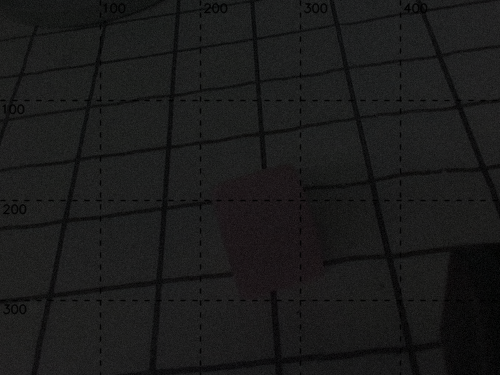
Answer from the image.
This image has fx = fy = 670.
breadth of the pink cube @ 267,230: 3.5 cm
